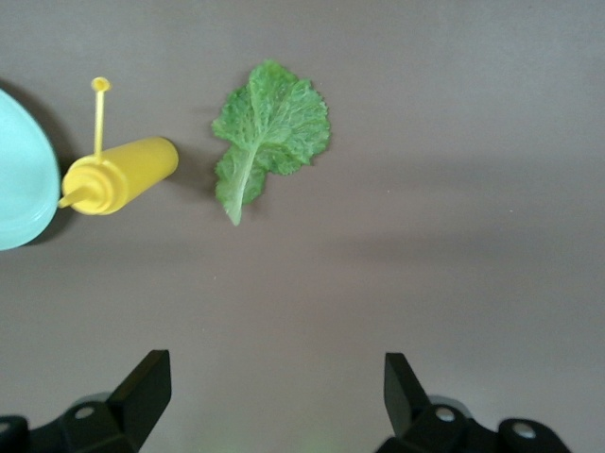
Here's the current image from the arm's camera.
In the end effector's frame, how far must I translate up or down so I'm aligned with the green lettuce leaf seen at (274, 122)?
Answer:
up by 14.6 cm
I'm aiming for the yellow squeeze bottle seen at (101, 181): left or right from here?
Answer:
left
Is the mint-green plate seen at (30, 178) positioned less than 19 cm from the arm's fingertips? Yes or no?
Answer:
no
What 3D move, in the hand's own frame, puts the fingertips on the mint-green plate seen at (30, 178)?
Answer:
left by 30.3 cm, up by 8.7 cm, forward by 26.9 cm
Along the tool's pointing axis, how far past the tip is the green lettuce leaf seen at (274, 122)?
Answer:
24.4 cm
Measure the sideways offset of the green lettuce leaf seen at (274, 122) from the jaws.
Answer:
left by 1.9 cm
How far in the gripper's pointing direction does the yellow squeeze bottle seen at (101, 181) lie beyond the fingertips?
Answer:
12.4 cm
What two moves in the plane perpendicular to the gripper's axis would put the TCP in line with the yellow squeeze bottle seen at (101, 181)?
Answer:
left by 14.3 cm, up by 8.2 cm
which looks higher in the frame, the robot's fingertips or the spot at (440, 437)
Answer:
the robot's fingertips
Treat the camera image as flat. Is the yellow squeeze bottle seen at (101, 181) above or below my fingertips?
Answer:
above
